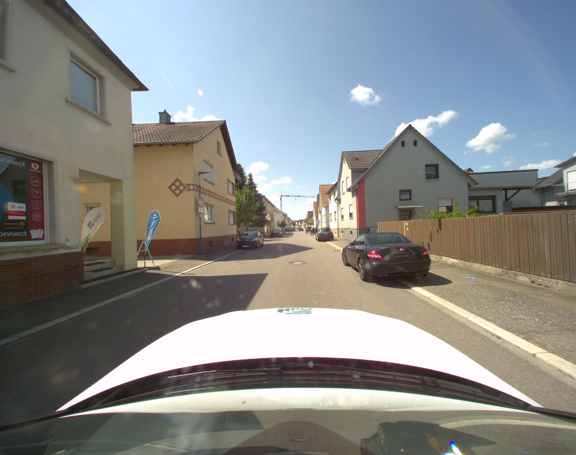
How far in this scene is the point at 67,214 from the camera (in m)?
5.66

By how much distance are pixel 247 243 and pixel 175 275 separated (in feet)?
29.1

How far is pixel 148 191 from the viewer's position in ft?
41.1

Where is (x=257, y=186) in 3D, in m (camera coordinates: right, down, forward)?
(-5.66, -6.36, 34.92)

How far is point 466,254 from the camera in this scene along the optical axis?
686cm

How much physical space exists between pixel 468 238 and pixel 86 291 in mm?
10887

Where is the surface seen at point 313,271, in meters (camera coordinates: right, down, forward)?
(0.72, 1.53, 7.38)

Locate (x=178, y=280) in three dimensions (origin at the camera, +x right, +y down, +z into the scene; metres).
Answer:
(-3.59, 1.70, 6.82)

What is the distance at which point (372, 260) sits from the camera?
5542mm

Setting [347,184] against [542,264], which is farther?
[347,184]

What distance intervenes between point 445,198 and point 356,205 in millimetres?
7333

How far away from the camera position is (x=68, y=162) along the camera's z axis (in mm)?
5738

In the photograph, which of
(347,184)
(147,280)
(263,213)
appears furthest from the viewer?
(263,213)

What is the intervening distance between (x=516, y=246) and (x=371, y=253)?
11.3 ft

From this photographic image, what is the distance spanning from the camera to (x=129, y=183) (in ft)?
25.7

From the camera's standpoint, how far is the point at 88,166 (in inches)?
247

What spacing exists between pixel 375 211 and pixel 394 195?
2.09 meters

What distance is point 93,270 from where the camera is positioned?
21.6 feet

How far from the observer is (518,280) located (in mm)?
5188

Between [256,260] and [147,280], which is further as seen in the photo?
[256,260]

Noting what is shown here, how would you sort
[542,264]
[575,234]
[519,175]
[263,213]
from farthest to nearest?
[263,213] → [519,175] → [542,264] → [575,234]

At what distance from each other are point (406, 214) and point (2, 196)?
21301 mm

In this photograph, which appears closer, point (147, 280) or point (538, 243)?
point (538, 243)
